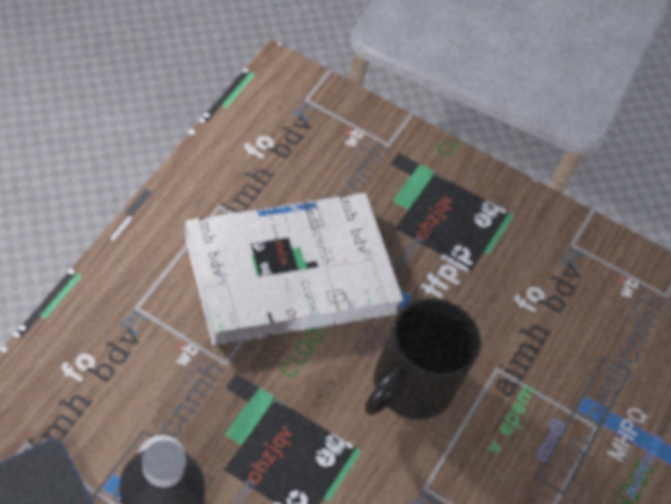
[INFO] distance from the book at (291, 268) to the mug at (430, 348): 14.5 centimeters
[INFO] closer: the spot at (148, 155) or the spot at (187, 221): the spot at (187, 221)
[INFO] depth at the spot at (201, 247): 105.8 centimeters
